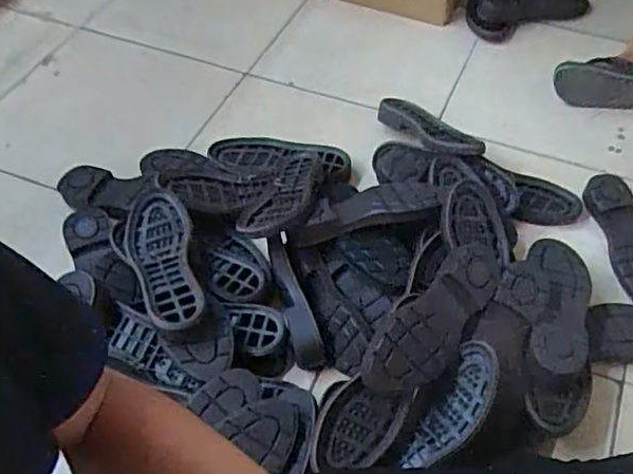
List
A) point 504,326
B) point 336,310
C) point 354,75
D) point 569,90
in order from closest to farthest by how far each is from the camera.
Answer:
point 504,326
point 336,310
point 569,90
point 354,75

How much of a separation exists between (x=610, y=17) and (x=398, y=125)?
594mm

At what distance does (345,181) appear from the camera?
109.2 cm

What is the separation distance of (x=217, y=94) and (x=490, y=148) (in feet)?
1.79

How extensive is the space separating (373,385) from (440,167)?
0.45 meters

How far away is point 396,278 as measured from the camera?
2.928 feet

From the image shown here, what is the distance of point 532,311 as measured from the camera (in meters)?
0.81

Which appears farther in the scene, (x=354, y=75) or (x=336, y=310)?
(x=354, y=75)

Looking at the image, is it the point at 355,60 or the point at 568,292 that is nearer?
the point at 568,292

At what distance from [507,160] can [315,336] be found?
1.566 feet

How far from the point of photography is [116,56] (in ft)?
4.63

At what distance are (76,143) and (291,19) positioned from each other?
51.4cm

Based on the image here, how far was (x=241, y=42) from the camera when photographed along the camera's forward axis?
138.7 cm

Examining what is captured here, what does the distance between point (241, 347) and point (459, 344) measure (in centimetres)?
29.4

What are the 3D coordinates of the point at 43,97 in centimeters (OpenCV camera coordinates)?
(-56.7, -29.1, 137.7)

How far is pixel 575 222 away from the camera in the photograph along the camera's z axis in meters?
1.02

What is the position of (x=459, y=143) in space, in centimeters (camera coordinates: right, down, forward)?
(24.4, -16.0, 106.3)

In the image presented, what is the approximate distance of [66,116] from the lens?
1.36 metres

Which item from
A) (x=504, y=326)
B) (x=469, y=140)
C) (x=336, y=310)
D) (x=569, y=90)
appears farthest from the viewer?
(x=569, y=90)

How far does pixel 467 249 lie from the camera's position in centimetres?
83.3

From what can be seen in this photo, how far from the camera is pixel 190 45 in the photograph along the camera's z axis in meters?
1.49

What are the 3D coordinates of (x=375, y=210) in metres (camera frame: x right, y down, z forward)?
(0.088, -0.039, 0.932)

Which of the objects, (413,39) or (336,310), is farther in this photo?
(413,39)
